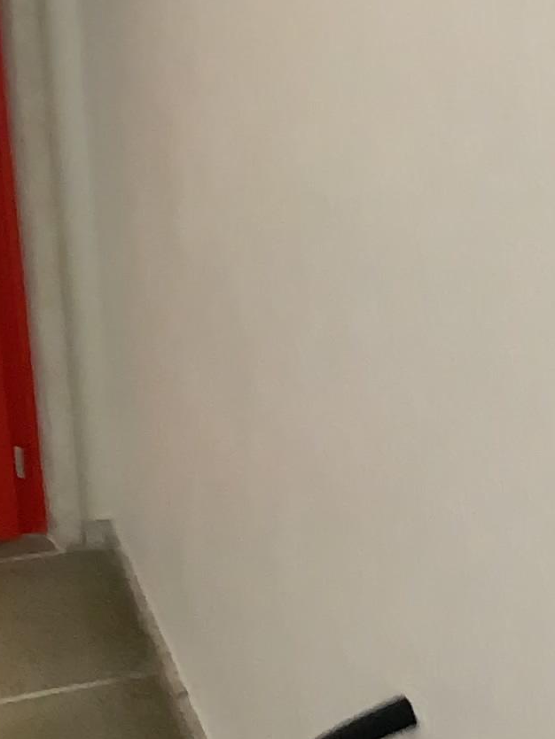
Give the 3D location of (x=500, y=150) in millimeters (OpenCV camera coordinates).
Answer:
(209, -204, 1358)

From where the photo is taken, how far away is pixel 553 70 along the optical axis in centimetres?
124

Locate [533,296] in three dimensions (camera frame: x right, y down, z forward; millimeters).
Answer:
(237, -67, 1324)

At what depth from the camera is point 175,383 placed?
2.87 m

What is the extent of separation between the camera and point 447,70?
57.3 inches

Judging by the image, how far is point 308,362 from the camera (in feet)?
6.55

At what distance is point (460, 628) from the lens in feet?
5.15

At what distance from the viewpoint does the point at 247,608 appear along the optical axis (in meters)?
2.46

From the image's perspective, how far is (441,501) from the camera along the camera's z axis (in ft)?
5.22

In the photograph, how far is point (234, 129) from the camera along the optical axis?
2241mm

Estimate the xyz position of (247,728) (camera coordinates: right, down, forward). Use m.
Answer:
(-0.06, 0.66, 2.56)

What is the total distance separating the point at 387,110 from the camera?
5.30 ft
